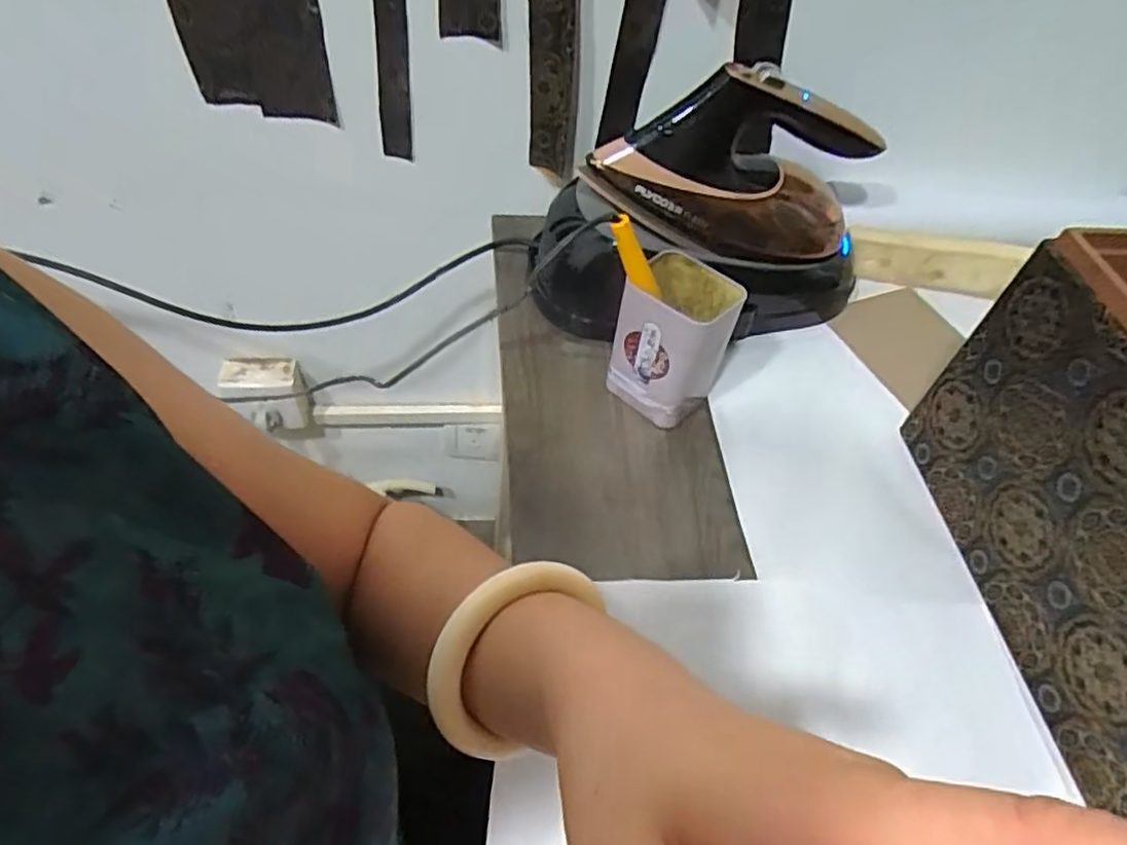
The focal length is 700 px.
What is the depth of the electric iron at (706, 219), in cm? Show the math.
Opposite edges: (530, 257), (853, 257)
Actual size parallel to the image plane ≈ 25.4 cm
Size in pixels = 853 - 530 = 323 px
Depth = focal length * actual size / size in pixels = 700 * 25.4 / 323 = 55.0 cm
